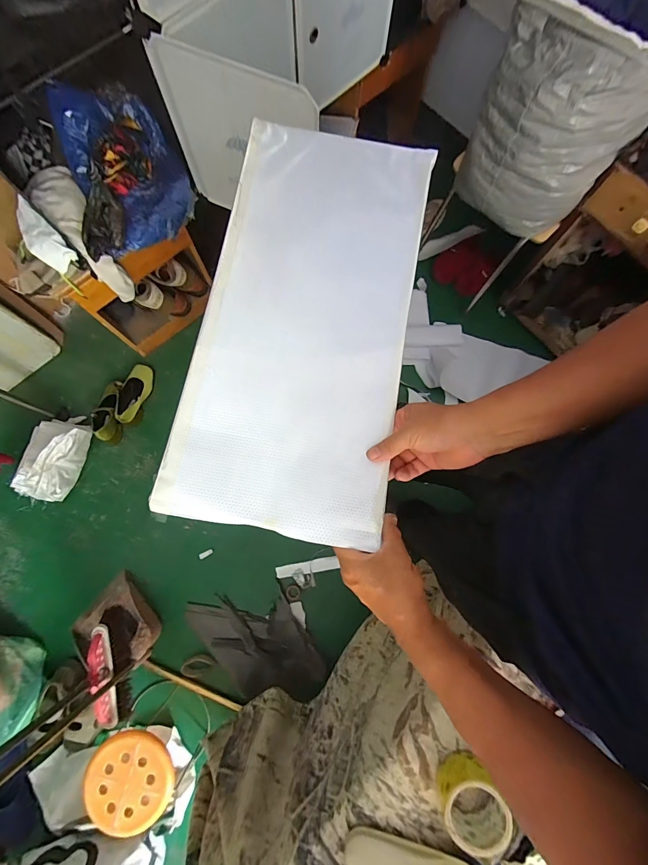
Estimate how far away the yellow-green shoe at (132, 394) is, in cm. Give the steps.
Edge pixels: (150, 366), (116, 420)
True span across the view ~ 24.7 cm
Span in pixels = sqrt((150 - 116)**2 + (420 - 366)**2) = 64 px
Focal length ~ 350 px
Depth = focal length * true span / span in pixels = 350 * 24.7 / 64 = 135.1 cm
